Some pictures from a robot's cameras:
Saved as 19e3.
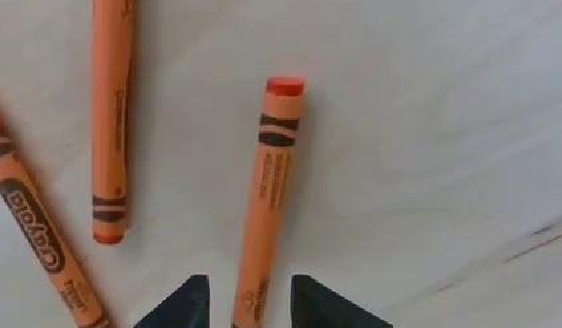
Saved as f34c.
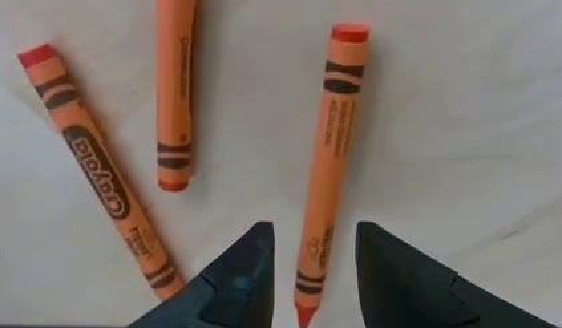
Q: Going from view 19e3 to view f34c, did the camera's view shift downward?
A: Yes.
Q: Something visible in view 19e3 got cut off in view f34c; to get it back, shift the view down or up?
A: Up.
